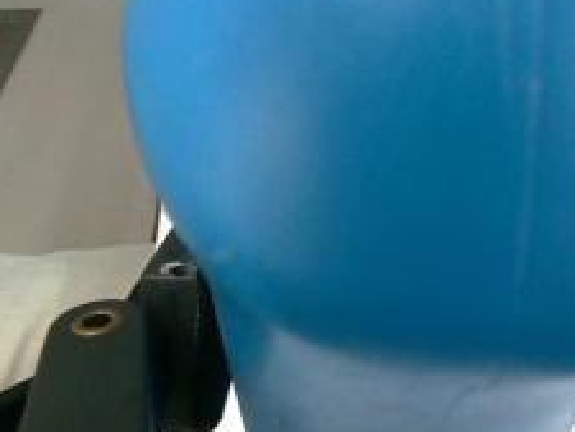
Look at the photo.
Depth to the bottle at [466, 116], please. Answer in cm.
approx. 4.3 cm
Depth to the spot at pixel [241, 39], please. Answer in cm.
approx. 4.6 cm
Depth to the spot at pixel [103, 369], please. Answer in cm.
approx. 6.5 cm
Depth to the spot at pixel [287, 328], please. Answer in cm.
approx. 5.2 cm
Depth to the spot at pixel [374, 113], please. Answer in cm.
approx. 4.4 cm
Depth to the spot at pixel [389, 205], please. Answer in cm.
approx. 4.5 cm
